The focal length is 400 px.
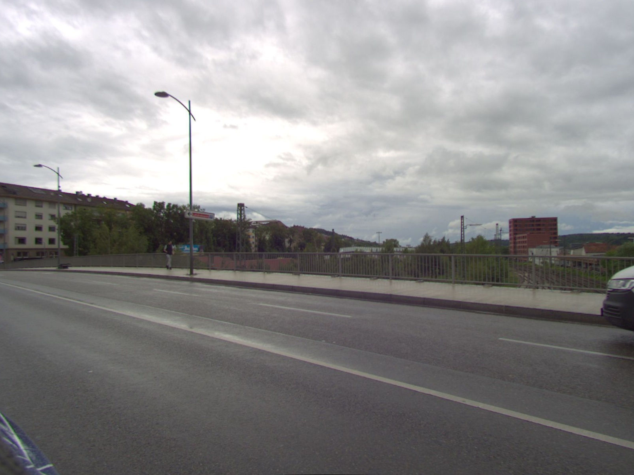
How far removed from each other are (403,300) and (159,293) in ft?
26.4

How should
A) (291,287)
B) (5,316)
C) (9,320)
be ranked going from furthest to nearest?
(291,287) > (5,316) > (9,320)

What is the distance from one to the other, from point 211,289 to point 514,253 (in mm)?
10407

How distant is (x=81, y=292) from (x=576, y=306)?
14252 mm

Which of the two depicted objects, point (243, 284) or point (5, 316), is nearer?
point (5, 316)

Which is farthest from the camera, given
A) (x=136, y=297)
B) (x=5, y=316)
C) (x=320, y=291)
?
(x=320, y=291)

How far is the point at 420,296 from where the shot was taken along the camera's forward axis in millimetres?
10531

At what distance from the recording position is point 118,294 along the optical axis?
12.6m

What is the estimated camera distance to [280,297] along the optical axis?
39.2 feet

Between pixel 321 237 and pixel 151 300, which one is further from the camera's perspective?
pixel 321 237

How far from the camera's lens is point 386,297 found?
11259 mm

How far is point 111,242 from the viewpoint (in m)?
53.0

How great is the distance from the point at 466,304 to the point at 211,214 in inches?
564

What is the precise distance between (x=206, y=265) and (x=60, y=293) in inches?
404

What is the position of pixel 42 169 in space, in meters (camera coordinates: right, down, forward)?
(-23.26, -5.66, 34.12)

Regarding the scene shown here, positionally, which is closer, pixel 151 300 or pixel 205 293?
pixel 151 300

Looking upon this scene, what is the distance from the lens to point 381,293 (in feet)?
37.2

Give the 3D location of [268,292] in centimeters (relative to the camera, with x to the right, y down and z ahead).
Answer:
(-166, 182, 1356)

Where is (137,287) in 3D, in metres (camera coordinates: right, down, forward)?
(-6.78, 1.85, 15.13)

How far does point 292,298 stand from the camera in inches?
453

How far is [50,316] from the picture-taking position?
844 cm

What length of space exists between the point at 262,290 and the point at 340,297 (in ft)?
12.6

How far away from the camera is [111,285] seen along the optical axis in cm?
1623
